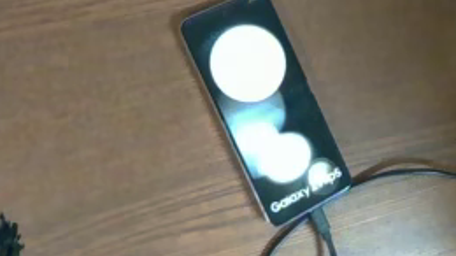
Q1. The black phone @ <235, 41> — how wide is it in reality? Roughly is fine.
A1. 3 in

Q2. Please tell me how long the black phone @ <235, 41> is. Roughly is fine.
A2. 6 in

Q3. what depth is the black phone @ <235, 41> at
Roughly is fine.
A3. 16 in

